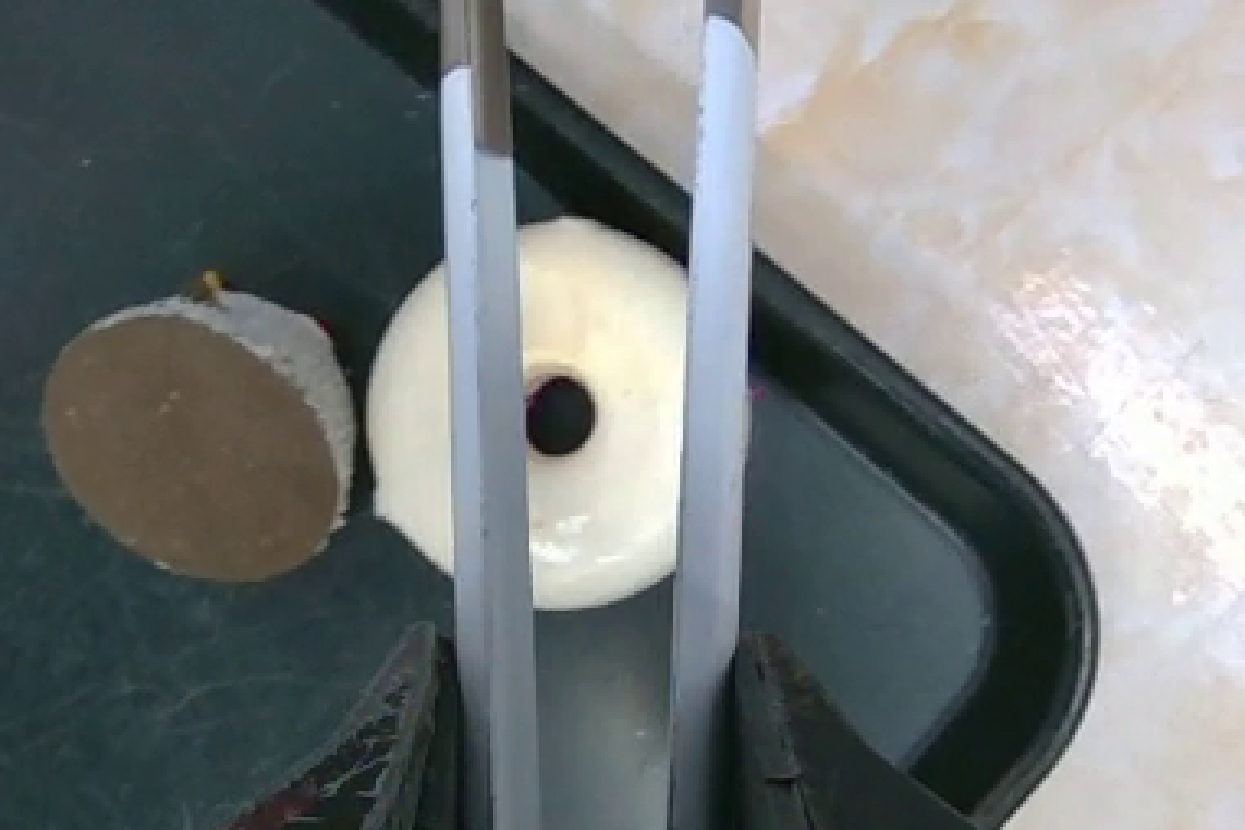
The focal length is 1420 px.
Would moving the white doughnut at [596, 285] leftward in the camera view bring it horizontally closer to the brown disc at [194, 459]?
Yes.
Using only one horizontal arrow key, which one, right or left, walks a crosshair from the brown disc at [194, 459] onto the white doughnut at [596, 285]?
Right.
